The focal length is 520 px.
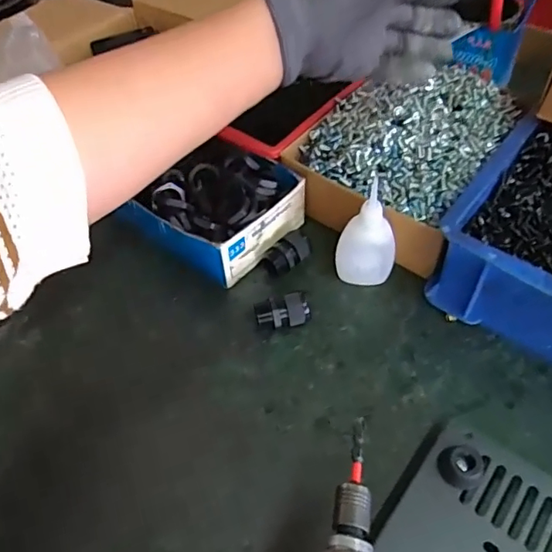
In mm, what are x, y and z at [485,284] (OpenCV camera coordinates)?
(146, 6, 362)

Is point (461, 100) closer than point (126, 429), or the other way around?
point (126, 429)

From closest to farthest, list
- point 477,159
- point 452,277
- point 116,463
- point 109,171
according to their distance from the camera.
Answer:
1. point 109,171
2. point 116,463
3. point 452,277
4. point 477,159

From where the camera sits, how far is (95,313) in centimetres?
41.6

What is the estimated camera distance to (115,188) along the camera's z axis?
0.301 metres

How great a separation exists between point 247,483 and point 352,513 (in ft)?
0.316

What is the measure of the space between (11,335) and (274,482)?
23.2 centimetres

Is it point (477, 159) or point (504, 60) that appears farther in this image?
point (504, 60)

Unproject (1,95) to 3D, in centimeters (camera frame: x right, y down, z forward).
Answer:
(-13.3, -8.8, 25.2)

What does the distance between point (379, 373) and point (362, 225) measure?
0.109m

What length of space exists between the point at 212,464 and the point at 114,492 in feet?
0.210

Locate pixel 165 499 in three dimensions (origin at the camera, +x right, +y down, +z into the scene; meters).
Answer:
(-0.070, 0.141, 0.328)

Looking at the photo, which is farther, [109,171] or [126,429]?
[126,429]

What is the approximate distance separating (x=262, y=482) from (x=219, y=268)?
0.165m

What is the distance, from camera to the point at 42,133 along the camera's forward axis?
253mm

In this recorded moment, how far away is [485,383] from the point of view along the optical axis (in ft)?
1.213

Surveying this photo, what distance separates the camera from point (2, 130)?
0.815ft

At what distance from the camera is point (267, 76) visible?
12.69 inches

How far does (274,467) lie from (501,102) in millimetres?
376

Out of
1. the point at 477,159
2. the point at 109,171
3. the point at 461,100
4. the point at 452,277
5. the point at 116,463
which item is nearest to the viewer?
the point at 109,171

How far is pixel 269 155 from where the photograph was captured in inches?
17.84

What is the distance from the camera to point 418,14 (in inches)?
15.29

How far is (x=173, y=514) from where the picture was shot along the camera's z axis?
1.058 ft
